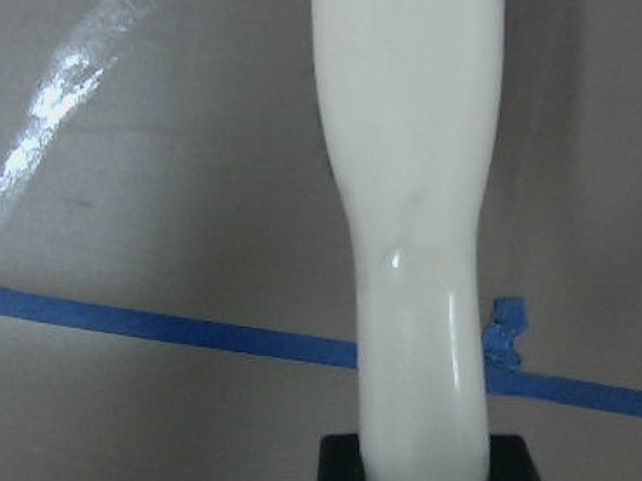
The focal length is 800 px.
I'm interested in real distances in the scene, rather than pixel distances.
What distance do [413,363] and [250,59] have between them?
0.158 meters

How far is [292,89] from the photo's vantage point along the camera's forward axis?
27.6cm

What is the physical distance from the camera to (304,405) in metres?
0.297

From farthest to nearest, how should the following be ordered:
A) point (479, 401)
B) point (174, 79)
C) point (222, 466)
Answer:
1. point (222, 466)
2. point (174, 79)
3. point (479, 401)

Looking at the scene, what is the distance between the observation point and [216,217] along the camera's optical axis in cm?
28.5

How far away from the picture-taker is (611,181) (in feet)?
0.911

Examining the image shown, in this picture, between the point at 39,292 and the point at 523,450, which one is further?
the point at 39,292

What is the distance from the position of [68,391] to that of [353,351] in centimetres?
10.4

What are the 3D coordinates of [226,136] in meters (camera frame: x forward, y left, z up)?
(0.280, 0.033, 0.036)

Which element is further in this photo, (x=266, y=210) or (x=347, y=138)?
(x=266, y=210)

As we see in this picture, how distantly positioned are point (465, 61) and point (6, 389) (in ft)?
0.727

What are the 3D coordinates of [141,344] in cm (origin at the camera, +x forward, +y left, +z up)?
(29.5, 6.4, -3.7)

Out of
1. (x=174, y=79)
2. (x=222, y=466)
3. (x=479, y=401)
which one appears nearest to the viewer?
(x=479, y=401)

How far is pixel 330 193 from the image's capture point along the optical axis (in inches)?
11.11

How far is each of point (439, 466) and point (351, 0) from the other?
89mm

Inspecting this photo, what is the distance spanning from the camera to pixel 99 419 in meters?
0.301

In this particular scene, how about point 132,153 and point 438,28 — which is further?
point 132,153

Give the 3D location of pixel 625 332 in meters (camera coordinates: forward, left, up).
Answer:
(0.287, -0.110, -0.033)

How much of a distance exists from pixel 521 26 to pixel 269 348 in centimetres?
14.3

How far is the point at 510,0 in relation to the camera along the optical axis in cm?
26.8

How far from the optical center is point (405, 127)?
0.154 m

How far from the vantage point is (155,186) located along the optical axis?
284mm

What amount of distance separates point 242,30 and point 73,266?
4.03 inches
